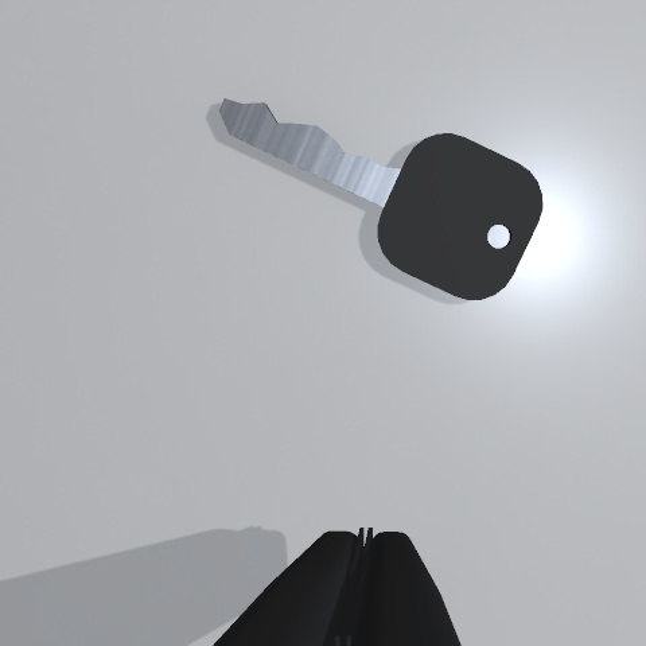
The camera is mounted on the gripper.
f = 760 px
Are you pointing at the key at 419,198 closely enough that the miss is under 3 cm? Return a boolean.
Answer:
false
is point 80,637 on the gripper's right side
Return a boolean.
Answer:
false
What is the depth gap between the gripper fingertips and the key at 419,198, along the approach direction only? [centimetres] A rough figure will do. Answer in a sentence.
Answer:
The approach-axis offset between the TCP and the key at 419,198 is 2 cm.
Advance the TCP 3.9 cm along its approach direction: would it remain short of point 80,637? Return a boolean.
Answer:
false
